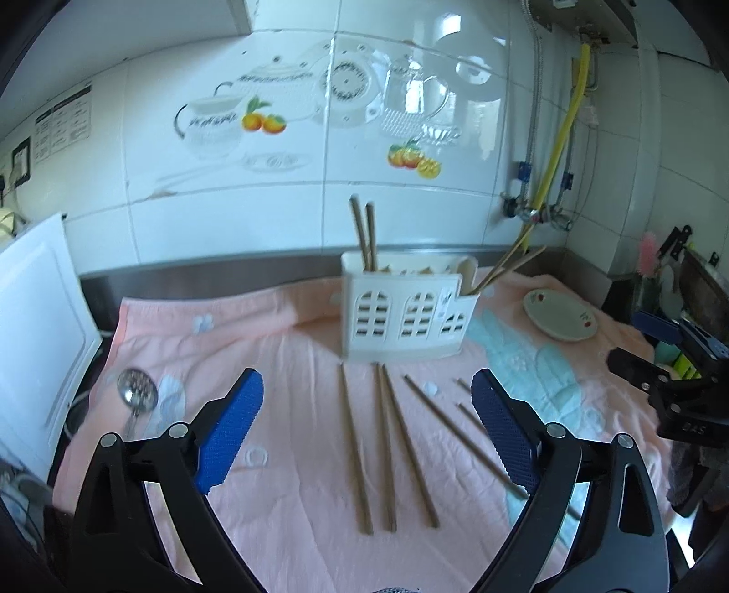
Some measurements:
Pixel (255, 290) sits 428 mm from the camera.
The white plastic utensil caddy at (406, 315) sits 363 mm from the camera.
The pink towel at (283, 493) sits 218 mm from the camera.
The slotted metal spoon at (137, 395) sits 252 mm from the camera.
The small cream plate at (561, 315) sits 523 mm from the camera.
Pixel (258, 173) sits 364 mm from the camera.
